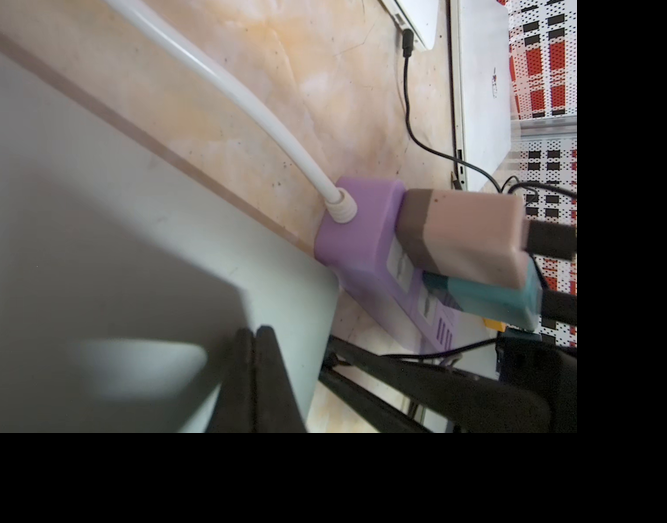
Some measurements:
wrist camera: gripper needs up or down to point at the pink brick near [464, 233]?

up

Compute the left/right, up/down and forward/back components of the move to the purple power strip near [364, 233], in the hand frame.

5.2 centimeters to the right, 0.4 centimeters up, 4.9 centimeters forward

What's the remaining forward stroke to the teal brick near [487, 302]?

4.3 centimeters

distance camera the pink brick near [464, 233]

12.1 centimeters

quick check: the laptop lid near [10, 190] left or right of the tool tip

left

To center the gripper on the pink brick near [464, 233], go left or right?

right

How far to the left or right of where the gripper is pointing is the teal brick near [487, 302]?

11.9 centimeters to the right

